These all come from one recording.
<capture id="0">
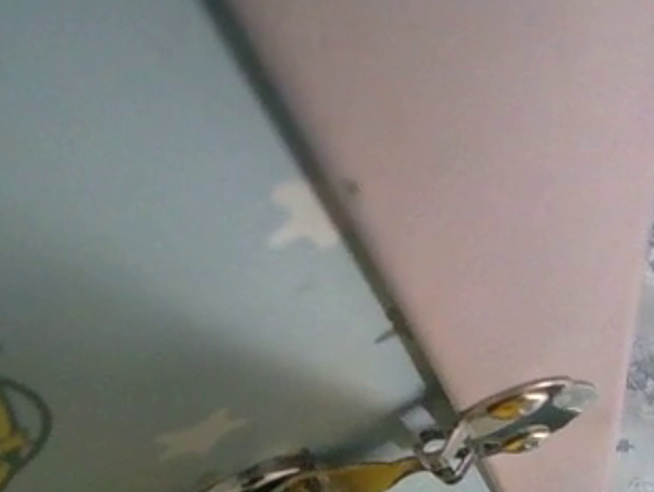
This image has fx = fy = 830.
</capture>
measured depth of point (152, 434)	61 mm
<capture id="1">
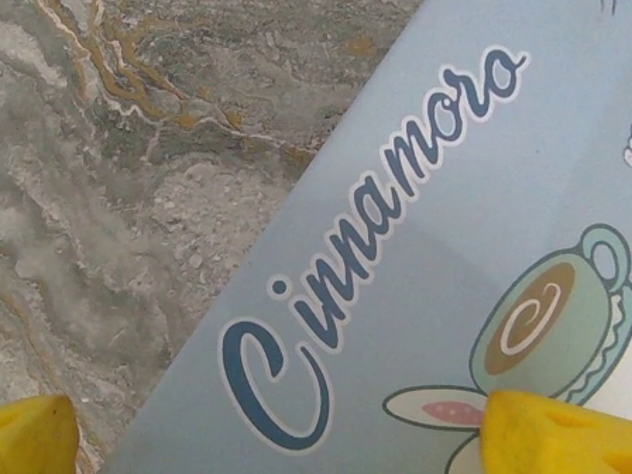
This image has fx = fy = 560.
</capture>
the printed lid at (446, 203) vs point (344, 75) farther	point (344, 75)
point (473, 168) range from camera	103 mm
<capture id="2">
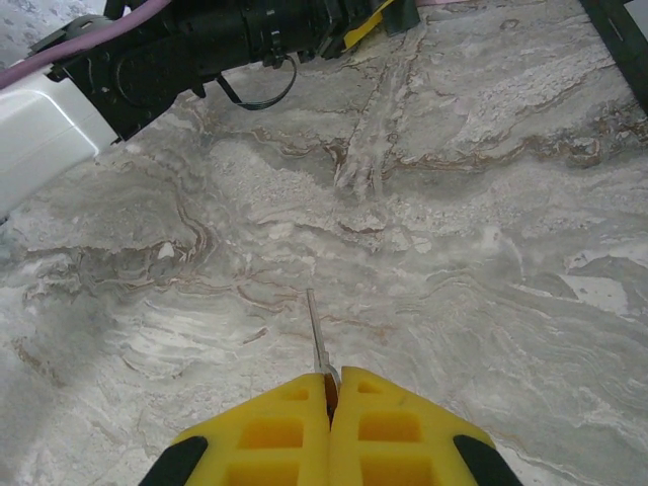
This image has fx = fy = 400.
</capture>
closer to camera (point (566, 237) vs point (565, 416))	point (565, 416)
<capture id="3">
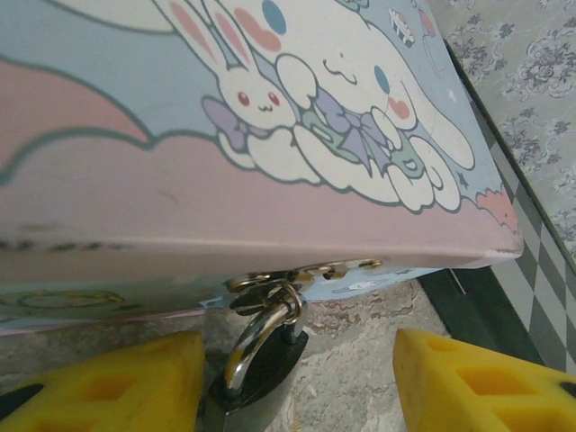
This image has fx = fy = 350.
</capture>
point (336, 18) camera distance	82 mm
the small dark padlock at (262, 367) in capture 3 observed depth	90 mm
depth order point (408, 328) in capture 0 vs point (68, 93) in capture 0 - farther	point (408, 328) in capture 0
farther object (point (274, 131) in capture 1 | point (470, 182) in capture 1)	point (274, 131) in capture 1
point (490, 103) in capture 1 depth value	105 mm
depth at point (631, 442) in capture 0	685 mm
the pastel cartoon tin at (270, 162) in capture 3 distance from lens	49 mm
